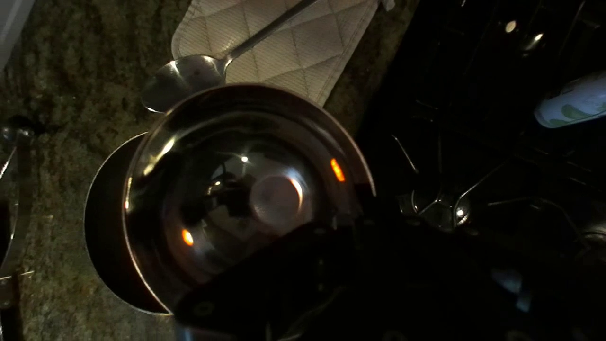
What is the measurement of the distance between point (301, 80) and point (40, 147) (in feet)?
1.190

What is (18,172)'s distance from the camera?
45.2 cm

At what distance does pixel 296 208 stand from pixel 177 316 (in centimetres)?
13.2

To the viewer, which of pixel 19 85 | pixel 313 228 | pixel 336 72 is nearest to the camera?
pixel 313 228

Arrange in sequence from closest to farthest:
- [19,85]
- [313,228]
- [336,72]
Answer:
1. [313,228]
2. [336,72]
3. [19,85]

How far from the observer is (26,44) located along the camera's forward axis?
0.488 metres

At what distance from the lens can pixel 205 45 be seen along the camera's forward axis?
433 millimetres

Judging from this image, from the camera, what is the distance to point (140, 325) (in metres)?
0.414

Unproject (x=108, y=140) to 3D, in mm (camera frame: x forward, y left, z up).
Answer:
(449, 255, 40)

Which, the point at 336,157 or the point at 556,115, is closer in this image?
the point at 336,157

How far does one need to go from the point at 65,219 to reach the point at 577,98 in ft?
2.107

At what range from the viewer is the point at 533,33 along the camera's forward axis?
50.1 centimetres

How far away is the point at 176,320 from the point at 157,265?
116 millimetres

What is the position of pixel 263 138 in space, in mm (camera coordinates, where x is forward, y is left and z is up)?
(205, 24, 20)

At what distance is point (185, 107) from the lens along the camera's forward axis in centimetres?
18.0

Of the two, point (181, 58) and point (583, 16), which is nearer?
point (181, 58)

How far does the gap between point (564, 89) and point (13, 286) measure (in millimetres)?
739

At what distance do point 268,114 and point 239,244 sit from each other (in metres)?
0.079

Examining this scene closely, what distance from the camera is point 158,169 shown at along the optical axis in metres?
0.189

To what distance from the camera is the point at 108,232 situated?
41.7 cm

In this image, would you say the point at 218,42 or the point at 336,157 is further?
the point at 218,42

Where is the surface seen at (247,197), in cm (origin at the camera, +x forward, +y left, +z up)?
(21.4, 3.6, -1.6)

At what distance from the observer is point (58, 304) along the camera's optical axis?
0.433 m
